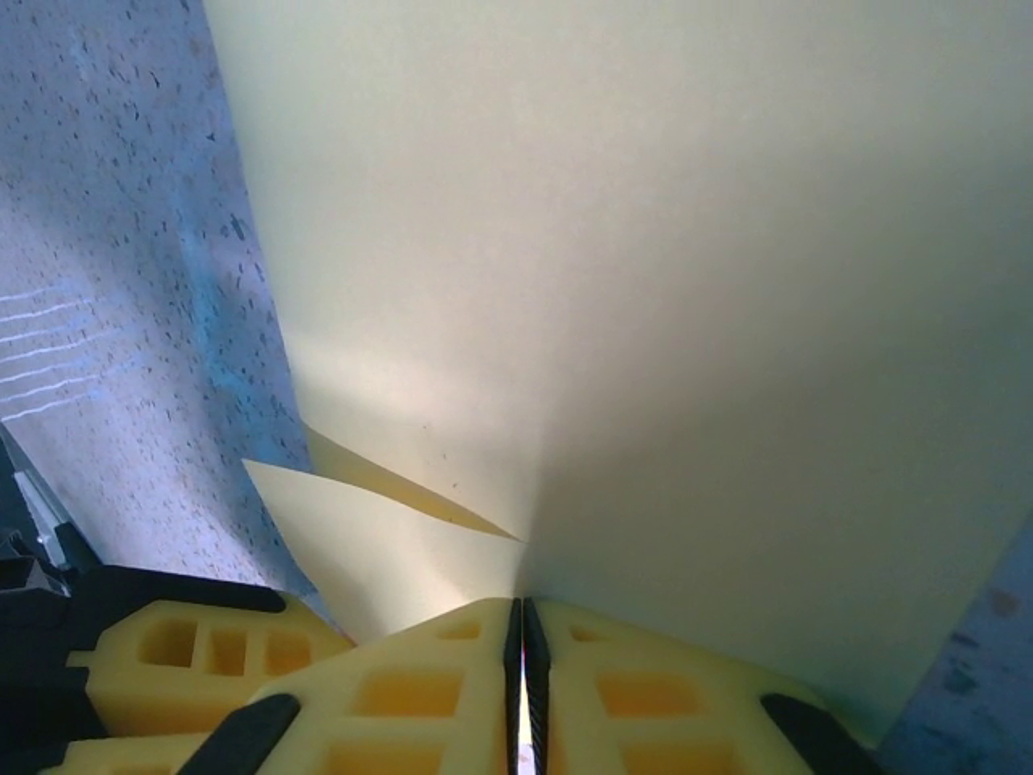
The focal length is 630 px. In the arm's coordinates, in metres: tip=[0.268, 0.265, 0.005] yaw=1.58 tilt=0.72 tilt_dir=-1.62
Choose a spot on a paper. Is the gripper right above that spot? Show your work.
Paper: pixel (657, 281)
Going straight down, the gripper lands at: (535, 622)
Offset right in the image ≈ 0.018 m
Offset up in the image ≈ 0.055 m
Image right, in the arm's axes = (cos(yaw), sin(yaw)) = (cos(1.58), sin(1.58)) = (-0.009, 1.000)
Image up, in the arm's axes = (-sin(yaw), cos(yaw)) = (-1.000, -0.009)
Move = offset right · image right + offset up · image up = 0.018 · (-0.009, 1.000) + 0.055 · (-1.000, -0.009) = (-0.055, 0.018) m
Target = tip + move = (0.268, 0.265) + (-0.055, 0.018) = (0.213, 0.283) m
Distance to move = √((-0.055)² + 0.018²) = 0.058 m
Lined up (within 0.02 m)? 0.058 ≥ 0.02, so no
